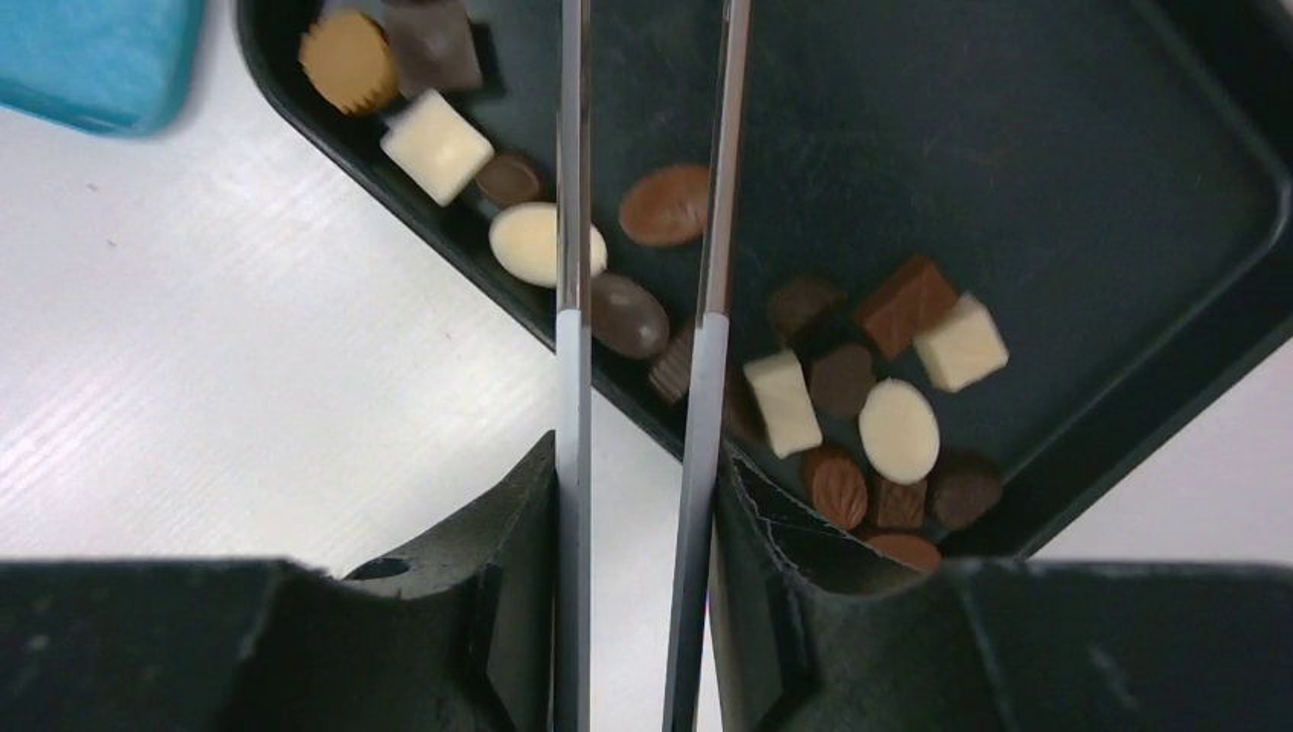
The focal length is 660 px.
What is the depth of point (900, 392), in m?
0.244
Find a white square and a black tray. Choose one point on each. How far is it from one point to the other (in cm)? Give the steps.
White square: at (433, 144), depth ≈ 21.9 cm
Black tray: at (1039, 141), depth ≈ 23.7 cm
Gap across the image ≈ 21.4 cm
Depth gap = 23.7 − 21.9 = 1.8 cm
Total distance = √(gap across the image² + depth gap²) = √(21.4² + 1.8²) = 21.5 cm
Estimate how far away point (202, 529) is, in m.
0.273
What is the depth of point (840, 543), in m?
0.083
